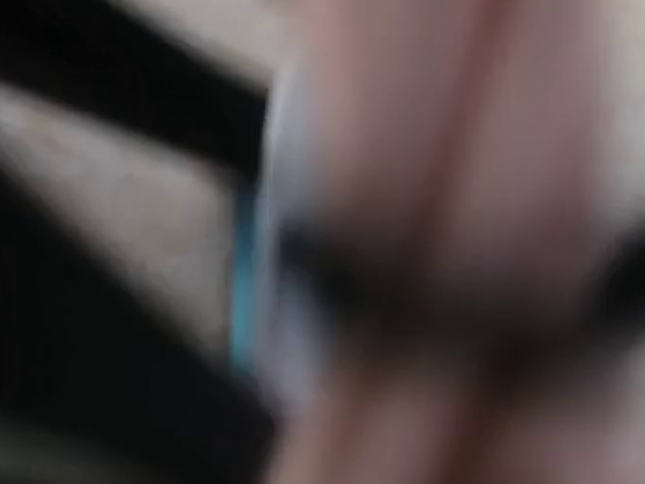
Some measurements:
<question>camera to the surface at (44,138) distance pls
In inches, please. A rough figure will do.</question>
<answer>That's 8 in.</answer>
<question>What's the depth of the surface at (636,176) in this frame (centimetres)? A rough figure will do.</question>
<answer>That's 22 cm.</answer>
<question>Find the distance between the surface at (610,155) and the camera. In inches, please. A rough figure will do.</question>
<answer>The surface at (610,155) sits about 9 in away.</answer>
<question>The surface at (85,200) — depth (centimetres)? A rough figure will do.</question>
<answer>It's roughly 20 cm from the lens.</answer>
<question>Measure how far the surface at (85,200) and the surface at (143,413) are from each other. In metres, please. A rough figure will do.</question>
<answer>~0.16 m</answer>
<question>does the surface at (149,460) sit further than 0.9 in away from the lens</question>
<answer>Yes.</answer>
